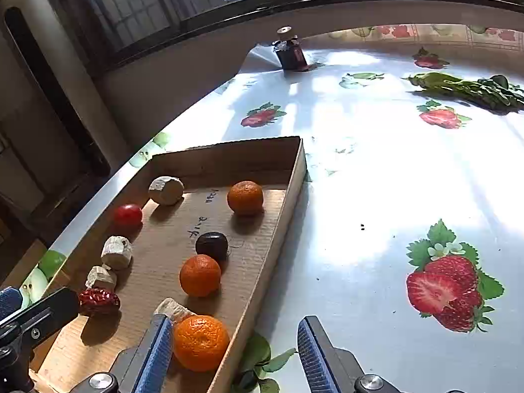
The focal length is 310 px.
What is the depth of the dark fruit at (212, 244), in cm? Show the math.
True span ≈ 2.6 cm
Endpoints: (197, 239), (227, 250)
Apparent span = √((227 - 197)² + (250 - 239)²) = 32 px
Distance = focal length × true span / apparent span = 310 × 2.6 / 32 = 25.2 cm
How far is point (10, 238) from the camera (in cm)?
160.8
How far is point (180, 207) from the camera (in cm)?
33.0
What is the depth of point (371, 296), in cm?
18.7
